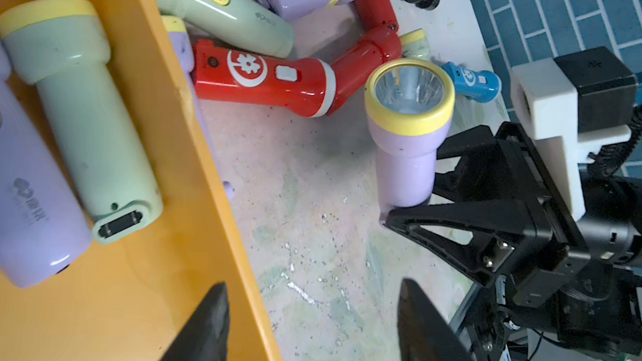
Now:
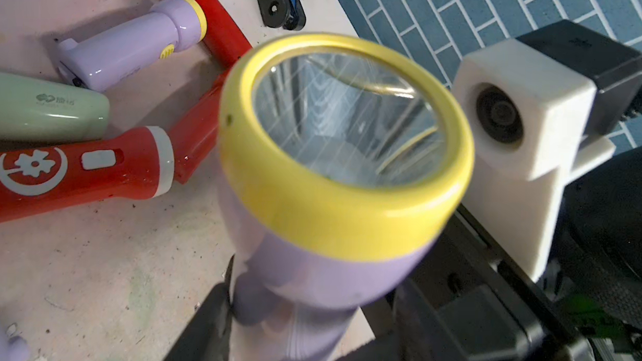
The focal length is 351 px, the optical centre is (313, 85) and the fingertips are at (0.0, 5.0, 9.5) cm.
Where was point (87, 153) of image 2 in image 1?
[280, 66]
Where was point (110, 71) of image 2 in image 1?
[294, 8]
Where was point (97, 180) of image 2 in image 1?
[281, 89]
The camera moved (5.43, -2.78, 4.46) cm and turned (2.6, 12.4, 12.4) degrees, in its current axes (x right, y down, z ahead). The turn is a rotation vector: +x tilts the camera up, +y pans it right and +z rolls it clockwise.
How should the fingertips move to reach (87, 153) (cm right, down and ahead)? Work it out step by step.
In image 1: (280, 66)
Lens distortion: small
With the camera's turn undone = (280, 66) rotated by (-2.6, -12.4, -12.4) degrees = (199, 98)
Shift in x = 199 - 87 = 112 px
Pixels from centre = 199 - 313 = -114 px
Depth = (focal length * move right - pixels from centre * move ahead) / shift = (351 * 5.43 - (-114) * 4.46) / 112 = (1905.93 - (-508.44)) / 112 = 2414.37 / 112 = 21.6 cm
Right of the camera ~ -13.9 cm
Down from the camera ~ 3.9 cm
From the fingertips = (right, down, depth) - fingertips = (-13.9, 3.9, 21.6) - (0.0, 5.0, 9.5) = (-13.9, -1.1, 12.1) cm
Between the fingers? no
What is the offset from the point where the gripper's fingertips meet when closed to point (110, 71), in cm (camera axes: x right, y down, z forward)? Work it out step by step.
In image 1: (294, 8)
Lens distortion: small
With the camera's turn undone = (294, 8) rotated by (-2.6, -12.4, -12.4) degrees = (202, 36)
Shift in x = 202 - 110 = 92 px
Pixels from centre = 202 - 313 = -111 px
Depth = (focal length * move right - pixels from centre * move ahead) / shift = (351 * 5.43 - (-111) * 4.46) / 92 = (1905.93 - (-495.06)) / 92 = 2400.99 / 92 = 26.1 cm
Right of the camera = (x - centre x) * depth / focal length = (110 - 313) * 26.1 / 351 = -15.1 cm
Down from the camera = (y - centre y) * depth / focal length = (71 - 85) * 26.1 / 351 = -1.0 cm
From the fingertips = (right, down, depth) - fingertips = (-15.1, -1.0, 26.1) - (0.0, 5.0, 9.5) = (-15.1, -6.0, 16.6) cm
Between the fingers? no
